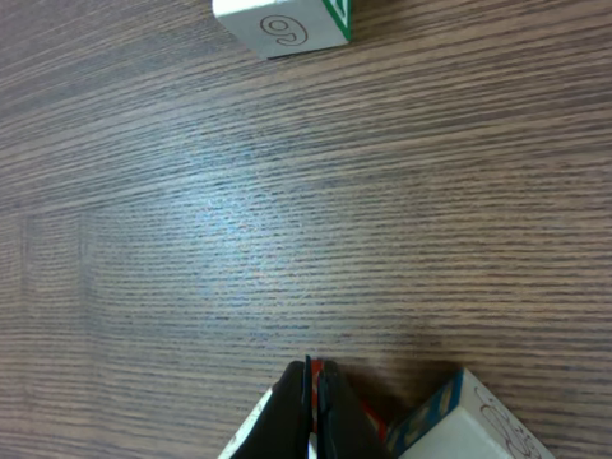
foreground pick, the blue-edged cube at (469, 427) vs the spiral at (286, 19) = blue-edged cube
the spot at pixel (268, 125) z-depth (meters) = 0.138
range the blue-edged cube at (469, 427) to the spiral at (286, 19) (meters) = 0.109
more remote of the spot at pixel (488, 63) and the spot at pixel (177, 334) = spot at pixel (177, 334)
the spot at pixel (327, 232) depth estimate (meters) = 0.128
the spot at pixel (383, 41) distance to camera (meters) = 0.123
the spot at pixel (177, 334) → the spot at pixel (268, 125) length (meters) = 0.080
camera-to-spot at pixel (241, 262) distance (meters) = 0.140
